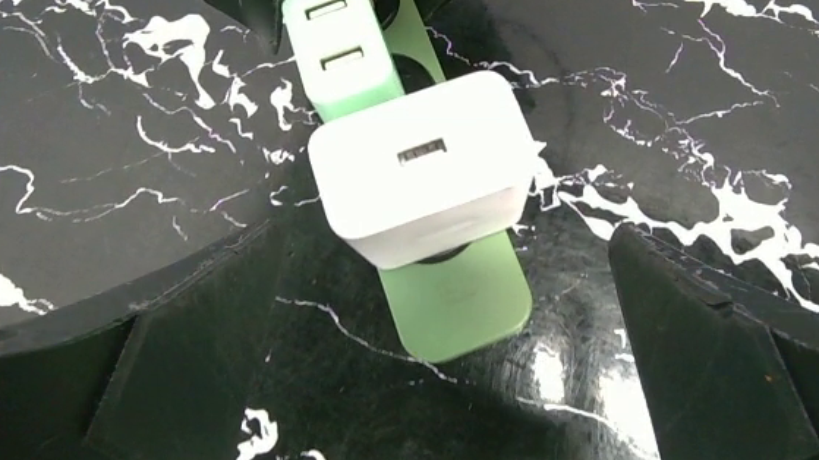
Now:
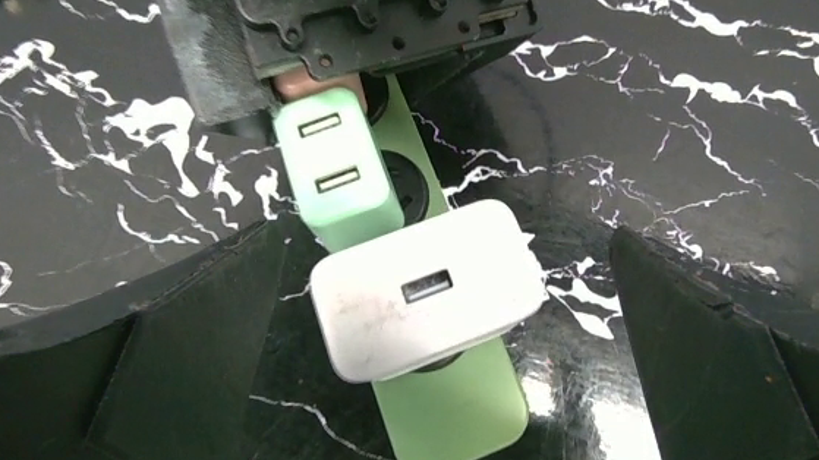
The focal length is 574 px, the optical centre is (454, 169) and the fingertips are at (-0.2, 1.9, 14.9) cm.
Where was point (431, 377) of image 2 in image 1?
[436, 269]
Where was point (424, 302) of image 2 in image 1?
[417, 164]
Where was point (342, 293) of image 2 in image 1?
[338, 158]
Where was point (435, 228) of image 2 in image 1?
[432, 96]
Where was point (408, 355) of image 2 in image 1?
[402, 217]
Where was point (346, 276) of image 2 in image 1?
[343, 141]
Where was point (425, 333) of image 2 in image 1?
[419, 195]
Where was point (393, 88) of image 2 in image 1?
out of view
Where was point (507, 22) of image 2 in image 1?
out of view
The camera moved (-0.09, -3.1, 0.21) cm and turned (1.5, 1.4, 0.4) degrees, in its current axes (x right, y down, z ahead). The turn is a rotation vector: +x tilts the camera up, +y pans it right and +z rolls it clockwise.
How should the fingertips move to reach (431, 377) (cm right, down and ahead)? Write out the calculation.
Same point in image 1: (436, 269)
Lens distortion: small
With the camera's turn undone = (436, 269) rotated by (-1.5, -1.4, -0.4) degrees = (423, 285)
Parallax in y = 285 - 377 = -92 px
Pixels from centre = 285 - 169 = 116 px
Depth = (focal length * move down - pixels from centre * move ahead) / parallax = (574 * (-3.1) - 116 * 0.21) / (-92) = (-1779.4 - 24.36) / (-92) = -1803.76 / (-92) = 19.6 cm
Right of the camera = (x - centre x) * depth / focal length = (431 - 454) * 19.6 / 574 = -0.8 cm
Down from the camera = (y - centre y) * depth / focal length = (377 - 169) * 19.6 / 574 = 7.1 cm
From the fingertips = (right, down, depth) - fingertips = (-0.8, 7.1, 19.6) - (-0.2, 1.9, 14.9) = (-0.6, 5.2, 4.7) cm
Would closing now pinch that exact spot? no
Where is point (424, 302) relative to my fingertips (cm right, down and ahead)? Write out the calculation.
Same point in image 1: (417, 164)
Lens distortion: small
With the camera's turn undone = (417, 164) rotated by (-1.5, -1.4, -0.4) degrees = (403, 179)
Parallax in y = 179 - 302 = -123 px
Pixels from centre = 179 - 169 = 10 px
Depth = (focal length * move down - pixels from centre * move ahead) / parallax = (574 * (-3.1) - 10 * 0.21) / (-123) = (-1779.4 - 2.1) / (-123) = -1781.5 / (-123) = 14.5 cm
Right of the camera = (x - centre x) * depth / focal length = (424 - 454) * 14.5 / 574 = -0.8 cm
Down from the camera = (y - centre y) * depth / focal length = (302 - 169) * 14.5 / 574 = 3.4 cm
From the fingertips = (right, down, depth) - fingertips = (-0.8, 3.4, 14.5) - (-0.2, 1.9, 14.9) = (-0.6, 1.5, -0.4) cm
Would closing now pinch that exact spot? yes
